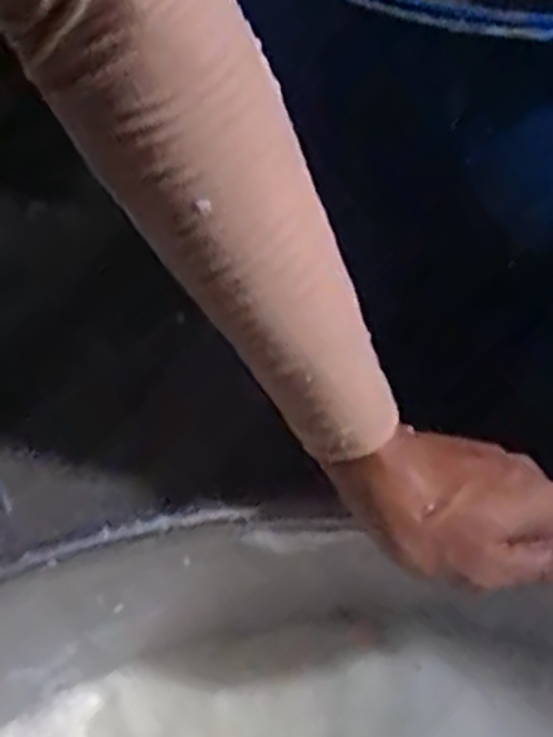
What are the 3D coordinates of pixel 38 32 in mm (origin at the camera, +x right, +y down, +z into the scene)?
(-84, -120, 351)

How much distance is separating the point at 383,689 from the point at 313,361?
0.252 m

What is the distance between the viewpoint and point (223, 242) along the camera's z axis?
394 millimetres

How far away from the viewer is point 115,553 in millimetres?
518

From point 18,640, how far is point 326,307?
26.9 centimetres

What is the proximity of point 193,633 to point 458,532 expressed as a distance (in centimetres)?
23.8

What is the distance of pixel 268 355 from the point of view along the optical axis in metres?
0.422

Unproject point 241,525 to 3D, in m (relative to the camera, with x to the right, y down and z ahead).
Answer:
(-0.017, 0.081, 0.510)

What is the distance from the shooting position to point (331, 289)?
1.392 feet

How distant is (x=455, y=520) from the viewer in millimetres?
456

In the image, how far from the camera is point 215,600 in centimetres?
60.2

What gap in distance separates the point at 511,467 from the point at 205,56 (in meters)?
0.251

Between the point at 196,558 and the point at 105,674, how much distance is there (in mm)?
139

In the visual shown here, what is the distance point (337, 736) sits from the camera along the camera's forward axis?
1.899 ft

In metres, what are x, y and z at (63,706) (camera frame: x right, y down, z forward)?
(-0.133, 0.213, 0.633)

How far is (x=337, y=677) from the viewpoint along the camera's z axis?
58.9cm

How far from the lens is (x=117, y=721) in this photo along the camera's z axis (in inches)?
24.54
